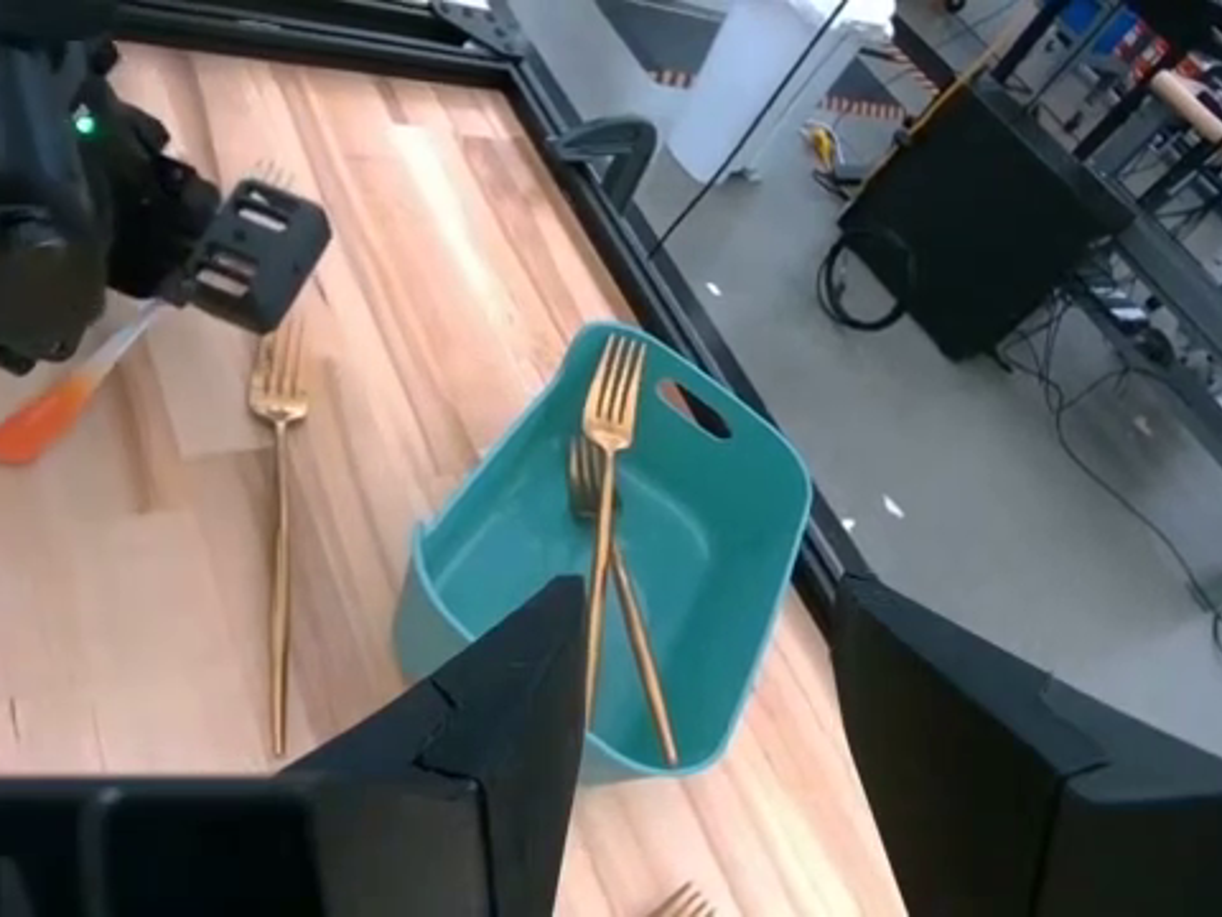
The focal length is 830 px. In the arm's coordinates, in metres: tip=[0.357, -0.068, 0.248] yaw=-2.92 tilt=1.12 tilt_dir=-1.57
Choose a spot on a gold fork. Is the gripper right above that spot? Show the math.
Gold fork: at (614, 551)
Where the gripper would land: below the image
Error right in the image ≈ 0.075 m
Error up in the image ≈ 0.170 m
Image right, in the arm's axes = (cos(yaw), sin(yaw)) = (cos(-2.92), sin(-2.92)) = (-0.976, -0.220)
Image up, in the arm's axes = (-sin(yaw), cos(yaw)) = (0.220, -0.976)
Move = error right × image right + error up × image up = 0.075 × (-0.976, -0.220) + 0.170 × (0.220, -0.976) = (-0.036, -0.182) m
Goal = tip + move = (0.357, -0.068) + (-0.036, -0.182) = (0.321, -0.250) m
Length of the move = √((-0.036)² + (-0.182)²) = 0.186 m
Lined up (within 0.02 m)? 0.186 ≥ 0.02, so no
